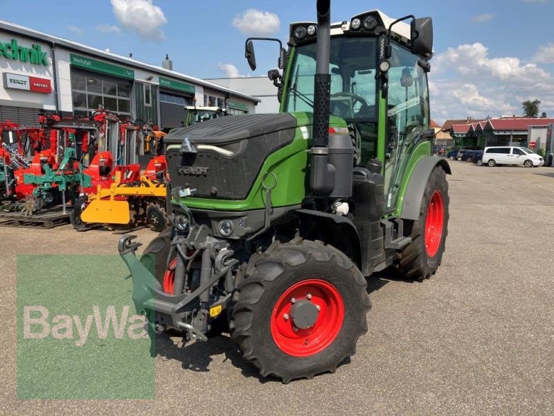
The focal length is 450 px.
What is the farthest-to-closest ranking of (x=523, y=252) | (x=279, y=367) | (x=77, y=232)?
(x=77, y=232), (x=523, y=252), (x=279, y=367)

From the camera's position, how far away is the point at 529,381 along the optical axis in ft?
10.2

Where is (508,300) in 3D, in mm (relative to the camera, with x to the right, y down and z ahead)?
(2415, 964, 4648)

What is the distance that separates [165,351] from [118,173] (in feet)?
19.5

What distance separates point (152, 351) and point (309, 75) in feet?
9.58

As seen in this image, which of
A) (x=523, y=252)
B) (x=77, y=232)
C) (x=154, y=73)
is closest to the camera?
(x=523, y=252)

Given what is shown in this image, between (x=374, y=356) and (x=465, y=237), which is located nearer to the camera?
(x=374, y=356)

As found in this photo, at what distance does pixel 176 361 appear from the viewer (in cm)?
338

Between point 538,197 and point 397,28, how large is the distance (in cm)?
1169

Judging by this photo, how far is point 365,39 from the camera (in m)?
4.10

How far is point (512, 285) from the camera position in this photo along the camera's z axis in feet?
16.8

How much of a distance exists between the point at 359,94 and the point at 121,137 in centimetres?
711

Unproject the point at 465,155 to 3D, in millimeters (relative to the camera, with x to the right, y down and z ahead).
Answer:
(16329, -4541, 38719)

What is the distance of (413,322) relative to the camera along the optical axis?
406 cm

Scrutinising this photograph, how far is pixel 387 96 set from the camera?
411 centimetres

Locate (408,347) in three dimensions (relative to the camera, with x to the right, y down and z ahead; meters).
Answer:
(1.06, 1.12, 3.58)

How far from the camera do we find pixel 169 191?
3.93 metres

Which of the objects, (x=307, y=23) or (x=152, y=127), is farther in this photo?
(x=152, y=127)

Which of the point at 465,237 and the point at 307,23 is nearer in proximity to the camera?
the point at 307,23

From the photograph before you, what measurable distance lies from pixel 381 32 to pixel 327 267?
2.22 meters

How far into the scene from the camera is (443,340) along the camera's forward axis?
3711 millimetres

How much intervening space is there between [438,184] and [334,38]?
2168 millimetres

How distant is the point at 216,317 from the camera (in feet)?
10.3
